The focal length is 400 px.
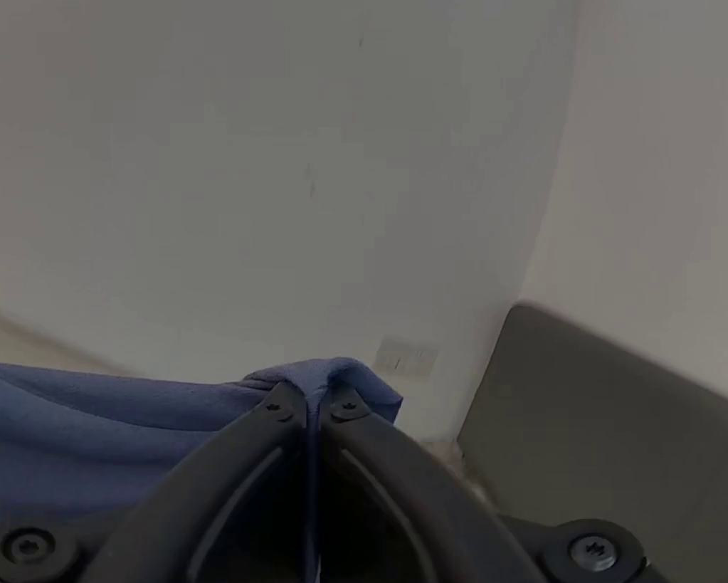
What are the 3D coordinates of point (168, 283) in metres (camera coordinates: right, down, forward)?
(-0.491, -0.007, 0.942)

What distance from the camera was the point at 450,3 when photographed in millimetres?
914

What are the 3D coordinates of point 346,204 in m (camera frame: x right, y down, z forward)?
(-0.043, -0.216, 0.992)

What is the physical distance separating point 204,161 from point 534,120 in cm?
93.4

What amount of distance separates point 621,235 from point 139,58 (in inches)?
49.53

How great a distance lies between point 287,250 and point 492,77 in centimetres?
74.6

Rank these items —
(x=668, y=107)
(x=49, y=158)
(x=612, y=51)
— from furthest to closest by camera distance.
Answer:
(x=612, y=51)
(x=49, y=158)
(x=668, y=107)

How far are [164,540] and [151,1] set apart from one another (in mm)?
1147

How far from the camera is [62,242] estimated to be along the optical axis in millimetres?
850

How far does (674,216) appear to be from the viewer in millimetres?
695

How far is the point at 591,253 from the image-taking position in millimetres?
926

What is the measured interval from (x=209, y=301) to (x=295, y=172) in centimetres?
39.3

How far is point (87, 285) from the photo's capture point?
0.893m

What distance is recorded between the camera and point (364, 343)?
109.6 centimetres

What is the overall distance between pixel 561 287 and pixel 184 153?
102.5 centimetres

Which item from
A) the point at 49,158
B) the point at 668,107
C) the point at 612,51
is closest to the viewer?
the point at 668,107

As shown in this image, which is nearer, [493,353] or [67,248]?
[67,248]

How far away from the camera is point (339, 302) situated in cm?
105.2

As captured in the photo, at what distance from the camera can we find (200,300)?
97.0 centimetres

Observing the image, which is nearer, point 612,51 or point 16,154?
point 16,154

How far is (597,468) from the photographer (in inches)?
27.10

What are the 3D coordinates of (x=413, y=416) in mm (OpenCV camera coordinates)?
(151, 379, 1193)
